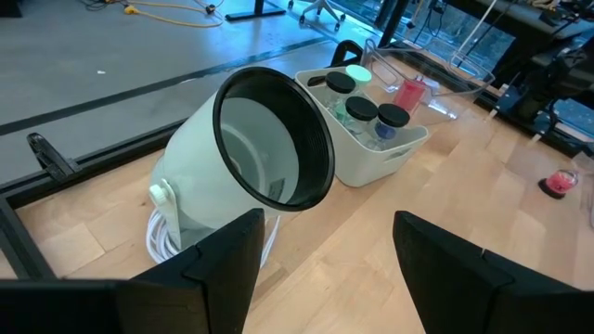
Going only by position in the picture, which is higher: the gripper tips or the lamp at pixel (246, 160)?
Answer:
the lamp at pixel (246, 160)
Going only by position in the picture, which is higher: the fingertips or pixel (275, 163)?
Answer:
pixel (275, 163)
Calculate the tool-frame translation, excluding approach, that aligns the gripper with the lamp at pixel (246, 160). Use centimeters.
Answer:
left by 6.5 cm, down by 4.0 cm
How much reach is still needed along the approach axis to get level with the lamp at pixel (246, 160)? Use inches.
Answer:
approx. 7.6 in
